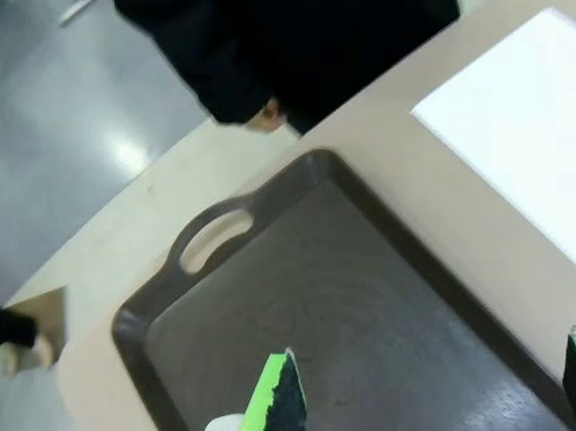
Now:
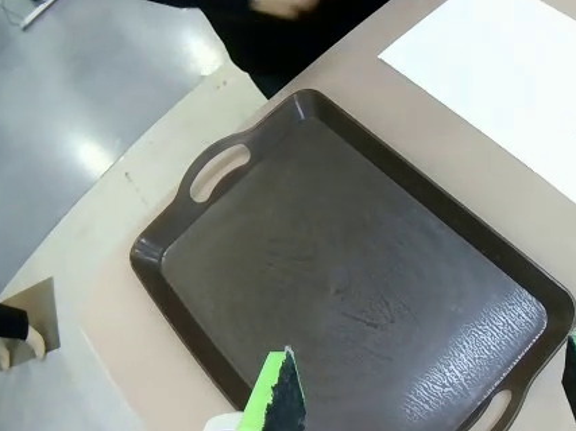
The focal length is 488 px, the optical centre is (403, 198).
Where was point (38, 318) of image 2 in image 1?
[48, 326]
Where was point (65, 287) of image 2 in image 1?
[79, 296]
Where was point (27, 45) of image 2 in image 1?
[64, 42]
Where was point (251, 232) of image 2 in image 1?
[245, 315]
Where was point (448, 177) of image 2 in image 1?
[483, 271]
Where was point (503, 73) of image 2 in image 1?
[559, 141]
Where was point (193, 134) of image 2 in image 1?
[222, 151]
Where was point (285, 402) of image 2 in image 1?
on the gripper
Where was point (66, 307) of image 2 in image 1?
[79, 318]
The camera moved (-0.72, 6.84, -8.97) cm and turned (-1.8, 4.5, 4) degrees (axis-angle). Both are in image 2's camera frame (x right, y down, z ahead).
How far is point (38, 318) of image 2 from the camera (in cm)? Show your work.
Match in image 1: (48, 326)
Lens distortion: too large to triangulate
Depth ≈ 143.2 cm
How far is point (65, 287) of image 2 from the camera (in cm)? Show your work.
Match in image 1: (79, 296)
Lens distortion: too large to triangulate
Depth ≈ 146.7 cm
